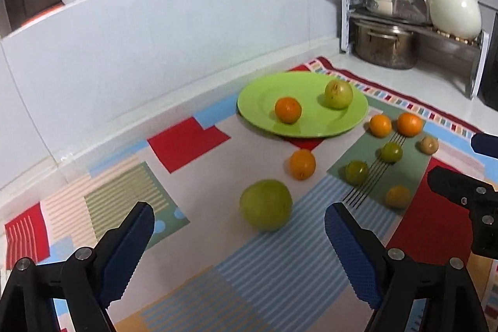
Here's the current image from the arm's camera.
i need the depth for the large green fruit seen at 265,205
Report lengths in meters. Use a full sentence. The range from the camera to the large green fruit seen at 265,205 is 0.201m.
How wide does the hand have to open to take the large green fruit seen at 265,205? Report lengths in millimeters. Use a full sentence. The large green fruit seen at 265,205 is approximately 48mm in width.
